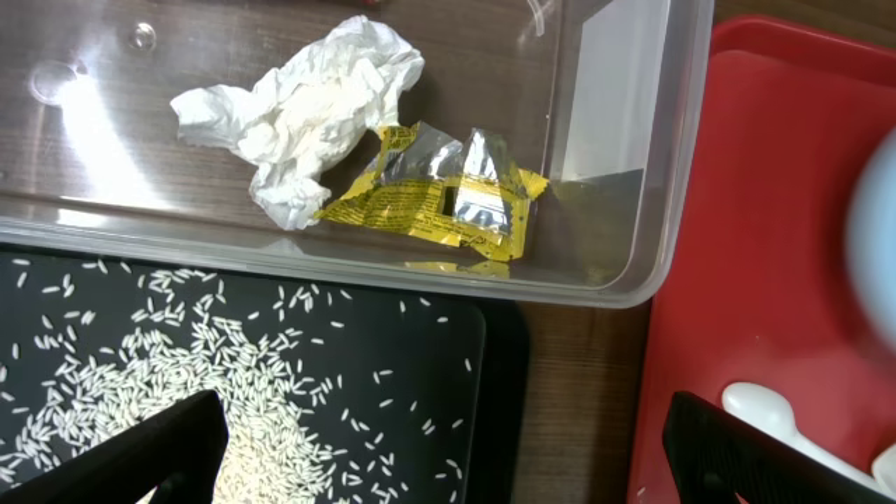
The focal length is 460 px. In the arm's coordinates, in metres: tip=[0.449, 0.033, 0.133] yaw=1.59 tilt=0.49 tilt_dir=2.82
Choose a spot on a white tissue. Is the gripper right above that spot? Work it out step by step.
White tissue: pixel (290, 125)
Where the gripper would land: (398, 321)
Error right in the picture ≈ -0.049 m
Error up in the picture ≈ 0.088 m
Picture right, in the arm's axes = (cos(yaw), sin(yaw)) = (cos(1.59), sin(1.59)) = (-0.019, 1.000)
Picture up, in the arm's axes = (-sin(yaw), cos(yaw)) = (-1.000, -0.019)
Move = error right · picture right + error up · picture up = -0.049 · (-0.019, 1.000) + 0.088 · (-1.000, -0.019) = (-0.087, -0.051) m
Goal = tip + move = (0.449, 0.033) + (-0.087, -0.051) = (0.362, -0.018) m
Distance to move = √((-0.087)² + (-0.051)²) = 0.101 m
Lined up (within 0.02 m)? 0.101 ≥ 0.02, so no
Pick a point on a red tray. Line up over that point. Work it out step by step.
Red tray: pixel (758, 321)
Where the gripper would land: (398, 321)
Error right in the picture ≈ 0.220 m
Error up in the picture ≈ -0.005 m
Picture right, in the arm's axes = (cos(yaw), sin(yaw)) = (cos(1.59), sin(1.59)) = (-0.019, 1.000)
Picture up, in the arm's axes = (-sin(yaw), cos(yaw)) = (-1.000, -0.019)
Move = error right · picture right + error up · picture up = 0.220 · (-0.019, 1.000) + (-0.005) · (-1.000, -0.019) = (0.001, 0.220) m
Goal = tip + move = (0.449, 0.033) + (0.001, 0.220) = (0.450, 0.253) m
Distance to move = √(0.001² + 0.220²) = 0.220 m
Lined up before the move (within 0.02 m)? 0.220 ≥ 0.02, so no
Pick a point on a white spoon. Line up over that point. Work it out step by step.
White spoon: pixel (753, 403)
Where the gripper would land: (398, 321)
Error right in the picture ≈ 0.212 m
Error up in the picture ≈ -0.053 m
Picture right, in the arm's axes = (cos(yaw), sin(yaw)) = (cos(1.59), sin(1.59)) = (-0.019, 1.000)
Picture up, in the arm's axes = (-sin(yaw), cos(yaw)) = (-1.000, -0.019)
Move = error right · picture right + error up · picture up = 0.212 · (-0.019, 1.000) + (-0.053) · (-1.000, -0.019) = (0.049, 0.213) m
Goal = tip + move = (0.449, 0.033) + (0.049, 0.213) = (0.498, 0.246) m
Distance to move = √(0.049² + 0.213²) = 0.219 m
Lined up before the move (within 0.02 m)? 0.219 ≥ 0.02, so no
